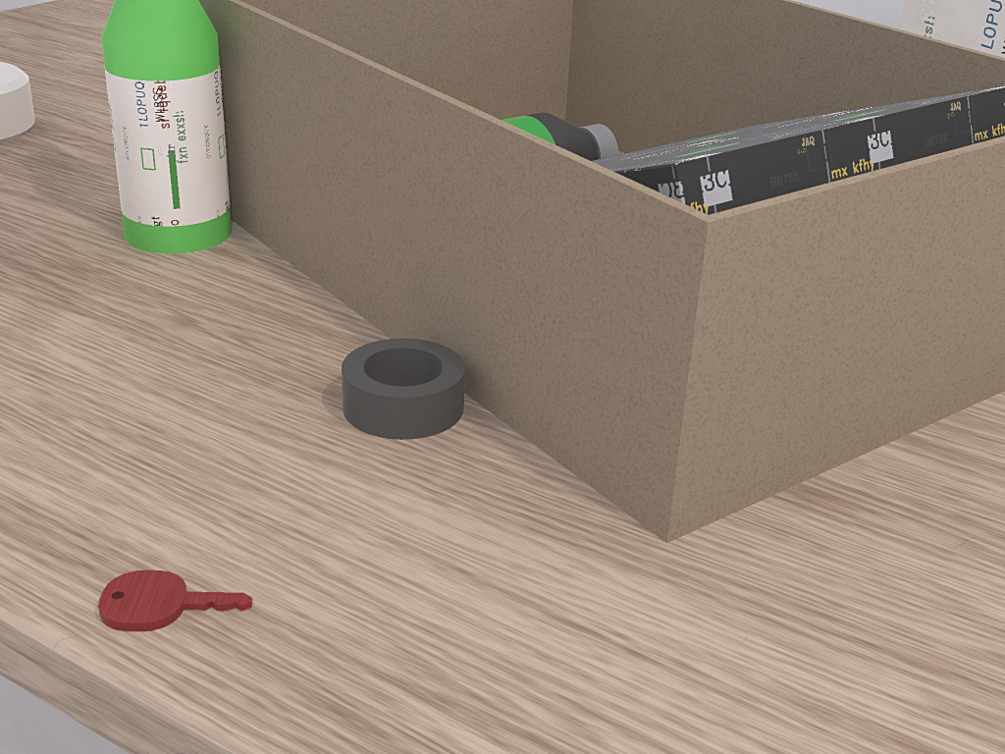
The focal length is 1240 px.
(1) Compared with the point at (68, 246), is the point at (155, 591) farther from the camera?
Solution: No.
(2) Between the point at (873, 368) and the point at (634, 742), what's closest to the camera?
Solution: The point at (634, 742).
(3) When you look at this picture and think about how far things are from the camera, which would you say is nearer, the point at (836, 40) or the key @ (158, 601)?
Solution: The key @ (158, 601).
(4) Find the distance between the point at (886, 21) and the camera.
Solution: ~380.2 centimetres.
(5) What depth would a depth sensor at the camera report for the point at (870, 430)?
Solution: ~48.5 centimetres.
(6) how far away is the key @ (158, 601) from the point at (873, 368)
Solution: ~27.0 centimetres.
